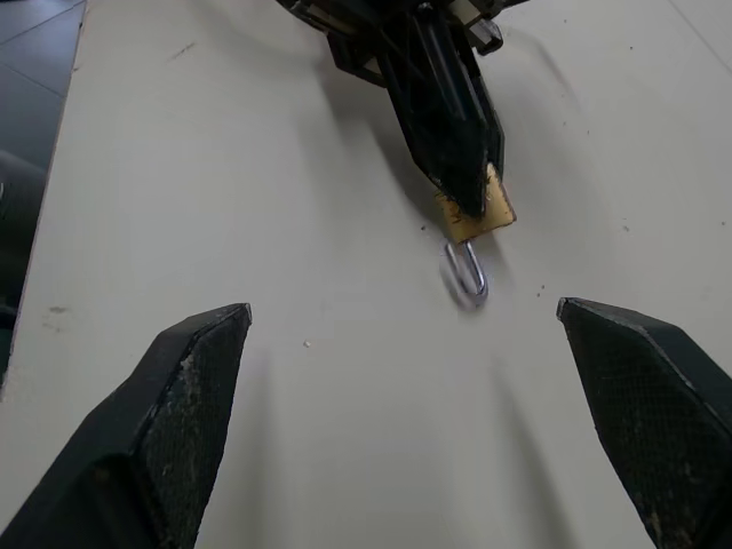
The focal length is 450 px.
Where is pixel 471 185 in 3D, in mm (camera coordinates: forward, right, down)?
(170, 41, -33)

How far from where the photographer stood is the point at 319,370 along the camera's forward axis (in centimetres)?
14.9

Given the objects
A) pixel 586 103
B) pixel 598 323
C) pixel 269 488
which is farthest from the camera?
pixel 586 103

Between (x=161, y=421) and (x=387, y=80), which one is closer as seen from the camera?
(x=161, y=421)

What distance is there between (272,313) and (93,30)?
0.541 ft

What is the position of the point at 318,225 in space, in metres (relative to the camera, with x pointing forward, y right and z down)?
(0.175, -0.018, -0.018)

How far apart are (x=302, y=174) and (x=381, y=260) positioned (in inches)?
1.95

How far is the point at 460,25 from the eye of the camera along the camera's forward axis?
0.572 feet

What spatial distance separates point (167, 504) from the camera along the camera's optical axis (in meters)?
0.063

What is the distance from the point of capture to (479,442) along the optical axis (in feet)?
0.484

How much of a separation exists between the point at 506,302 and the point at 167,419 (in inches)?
5.49

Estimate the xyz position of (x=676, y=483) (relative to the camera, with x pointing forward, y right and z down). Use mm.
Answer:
(65, 46, 31)

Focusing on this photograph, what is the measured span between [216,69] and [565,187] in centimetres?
17.3

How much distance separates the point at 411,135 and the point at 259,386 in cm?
11.2

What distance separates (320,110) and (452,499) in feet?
0.544

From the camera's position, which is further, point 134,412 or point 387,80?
point 387,80

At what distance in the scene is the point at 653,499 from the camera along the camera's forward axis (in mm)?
71

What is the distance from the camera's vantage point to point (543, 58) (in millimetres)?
262

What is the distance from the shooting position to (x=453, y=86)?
16.1 centimetres

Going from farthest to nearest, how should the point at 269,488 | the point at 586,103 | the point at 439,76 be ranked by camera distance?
the point at 586,103, the point at 439,76, the point at 269,488

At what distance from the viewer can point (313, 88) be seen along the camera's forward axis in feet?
0.689

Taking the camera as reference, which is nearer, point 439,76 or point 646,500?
point 646,500

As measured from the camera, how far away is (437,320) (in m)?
0.165
